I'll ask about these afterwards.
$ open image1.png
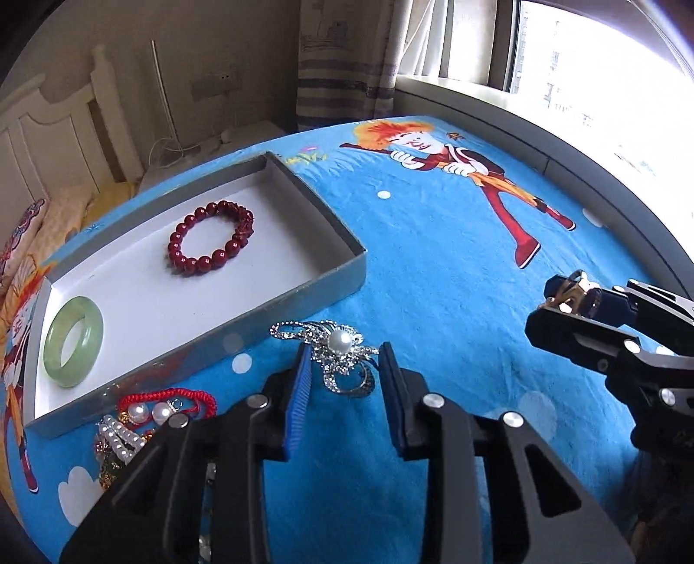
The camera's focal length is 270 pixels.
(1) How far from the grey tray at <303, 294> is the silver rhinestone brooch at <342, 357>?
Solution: 3.9 centimeters.
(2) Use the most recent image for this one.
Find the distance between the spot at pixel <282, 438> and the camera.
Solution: 6.6 centimeters.
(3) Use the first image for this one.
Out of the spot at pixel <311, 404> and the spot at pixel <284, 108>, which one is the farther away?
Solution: The spot at pixel <284, 108>.
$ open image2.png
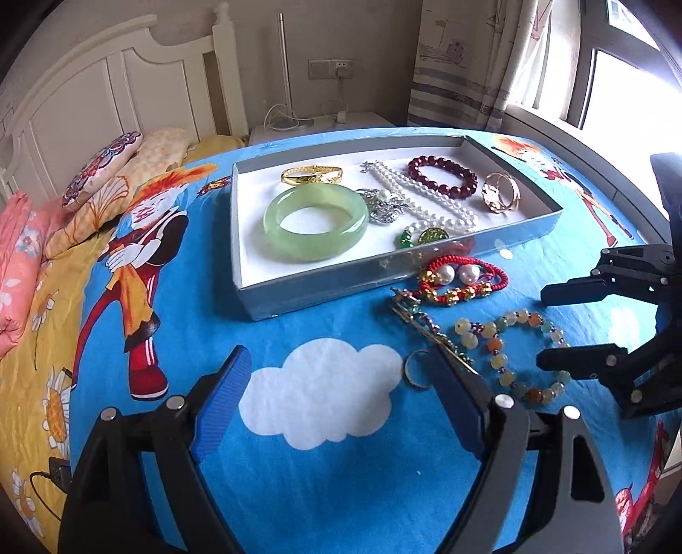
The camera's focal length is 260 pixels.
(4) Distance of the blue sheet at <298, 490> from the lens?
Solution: 9.3 centimeters.
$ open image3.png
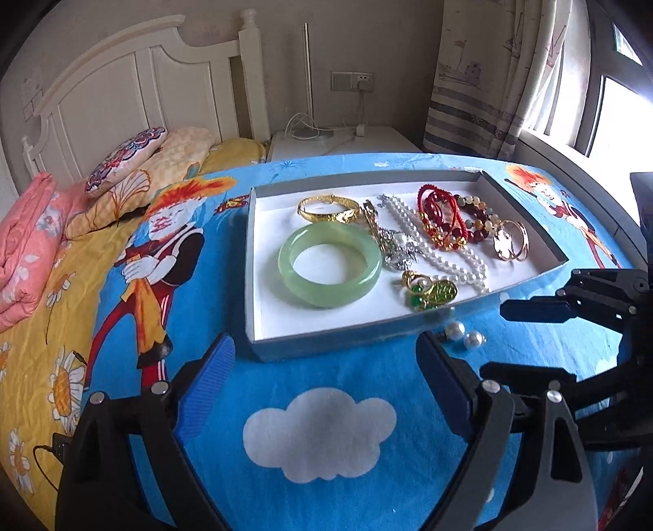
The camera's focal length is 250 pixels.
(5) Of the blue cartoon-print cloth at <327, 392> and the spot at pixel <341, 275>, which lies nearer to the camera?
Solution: The blue cartoon-print cloth at <327, 392>.
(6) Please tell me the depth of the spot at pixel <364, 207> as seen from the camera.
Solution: 23.2 centimeters.
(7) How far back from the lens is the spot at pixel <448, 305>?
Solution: 14.2 centimeters.
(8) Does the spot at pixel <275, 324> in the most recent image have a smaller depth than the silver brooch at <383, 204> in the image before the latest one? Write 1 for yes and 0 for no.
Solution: 1
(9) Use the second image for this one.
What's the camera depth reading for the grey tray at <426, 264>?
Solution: 16.1 centimeters.
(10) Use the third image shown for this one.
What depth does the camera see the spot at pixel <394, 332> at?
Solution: 15.0 centimeters.
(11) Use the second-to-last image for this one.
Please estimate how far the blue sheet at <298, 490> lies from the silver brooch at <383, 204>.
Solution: 20.7 centimeters.
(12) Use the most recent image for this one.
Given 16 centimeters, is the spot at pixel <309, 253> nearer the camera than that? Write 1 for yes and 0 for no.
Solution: 0
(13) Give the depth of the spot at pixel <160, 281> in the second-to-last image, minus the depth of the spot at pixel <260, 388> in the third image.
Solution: 3.6 centimeters.
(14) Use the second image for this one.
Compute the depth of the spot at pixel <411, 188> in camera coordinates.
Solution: 24.2 centimeters.
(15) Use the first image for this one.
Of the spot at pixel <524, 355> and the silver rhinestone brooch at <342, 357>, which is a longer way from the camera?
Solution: The spot at pixel <524, 355>.
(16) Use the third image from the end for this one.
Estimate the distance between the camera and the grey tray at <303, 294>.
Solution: 13.4 centimeters.
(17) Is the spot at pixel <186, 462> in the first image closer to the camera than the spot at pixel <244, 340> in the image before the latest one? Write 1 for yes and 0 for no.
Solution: 1
